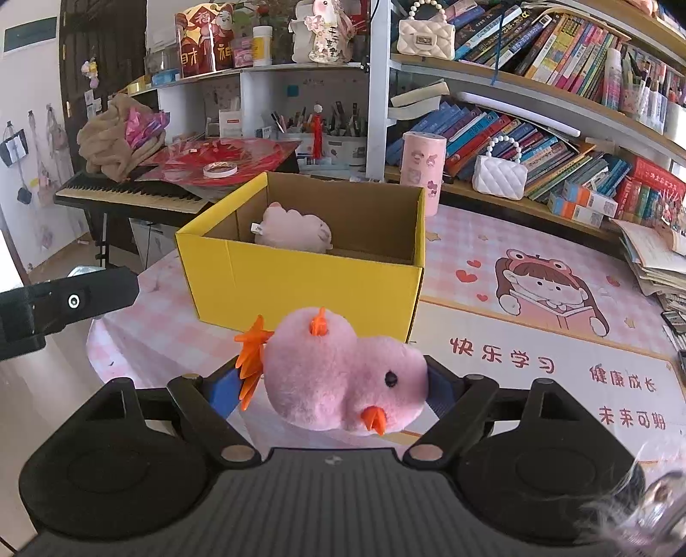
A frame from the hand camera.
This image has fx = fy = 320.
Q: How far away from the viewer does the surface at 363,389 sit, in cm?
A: 10.6
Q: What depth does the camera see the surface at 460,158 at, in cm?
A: 67.7
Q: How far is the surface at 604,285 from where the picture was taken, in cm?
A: 43.7
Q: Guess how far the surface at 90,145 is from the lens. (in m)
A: 0.820
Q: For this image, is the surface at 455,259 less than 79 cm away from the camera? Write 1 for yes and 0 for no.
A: 1
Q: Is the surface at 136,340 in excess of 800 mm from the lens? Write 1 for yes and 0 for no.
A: 0
